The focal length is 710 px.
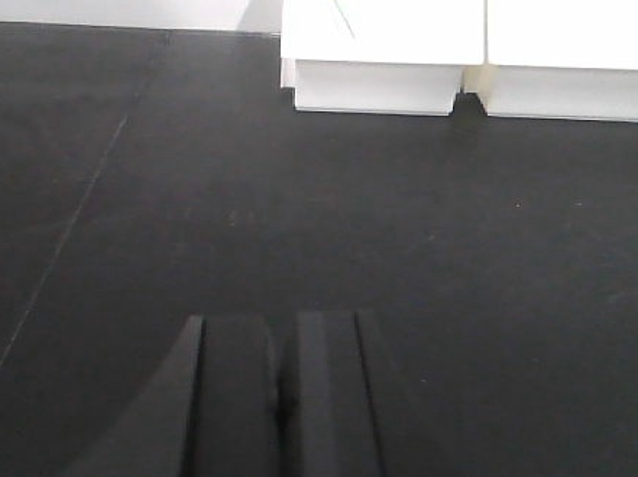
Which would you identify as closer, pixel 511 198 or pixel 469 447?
pixel 469 447

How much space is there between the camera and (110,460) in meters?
0.078

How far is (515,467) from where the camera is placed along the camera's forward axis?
0.999 feet

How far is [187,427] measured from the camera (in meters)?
0.085

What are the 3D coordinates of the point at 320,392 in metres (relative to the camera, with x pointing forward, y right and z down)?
(0.094, 0.000, 0.020)

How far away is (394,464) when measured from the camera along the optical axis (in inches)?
3.16

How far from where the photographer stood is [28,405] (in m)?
0.312

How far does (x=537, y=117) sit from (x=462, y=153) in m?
0.102

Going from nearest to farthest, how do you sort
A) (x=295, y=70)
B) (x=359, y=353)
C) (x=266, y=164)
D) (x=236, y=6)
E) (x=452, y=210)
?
(x=359, y=353), (x=452, y=210), (x=266, y=164), (x=295, y=70), (x=236, y=6)

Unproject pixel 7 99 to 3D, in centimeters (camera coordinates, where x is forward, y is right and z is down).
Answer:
(57.9, -26.0, -11.6)

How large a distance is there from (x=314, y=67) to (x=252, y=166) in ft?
0.359

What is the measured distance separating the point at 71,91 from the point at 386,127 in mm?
271

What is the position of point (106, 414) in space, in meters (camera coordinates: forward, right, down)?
(0.312, -0.092, 0.076)

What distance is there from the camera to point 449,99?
22.82 inches

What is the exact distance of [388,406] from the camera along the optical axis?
91mm

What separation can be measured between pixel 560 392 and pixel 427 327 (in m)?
0.067

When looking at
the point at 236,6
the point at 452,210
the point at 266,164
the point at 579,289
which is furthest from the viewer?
the point at 236,6

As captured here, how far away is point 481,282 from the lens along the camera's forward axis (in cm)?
40.6

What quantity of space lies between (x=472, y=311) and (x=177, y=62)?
407mm

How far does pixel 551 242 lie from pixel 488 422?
0.160 metres

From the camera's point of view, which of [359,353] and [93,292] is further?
[93,292]

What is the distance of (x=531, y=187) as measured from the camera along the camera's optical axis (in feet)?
1.638

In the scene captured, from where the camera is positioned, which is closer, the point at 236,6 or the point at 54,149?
the point at 54,149
